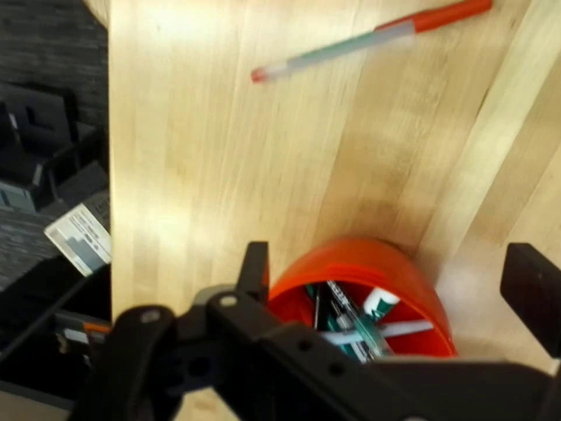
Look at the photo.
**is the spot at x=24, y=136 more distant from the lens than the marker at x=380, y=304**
Yes

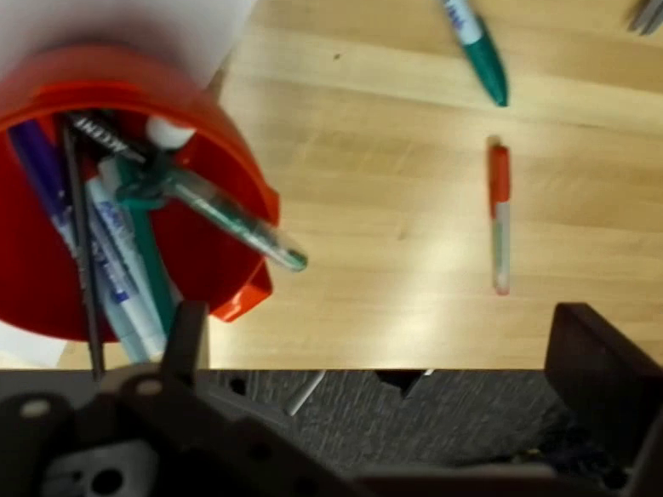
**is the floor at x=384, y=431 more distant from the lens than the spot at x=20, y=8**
Yes

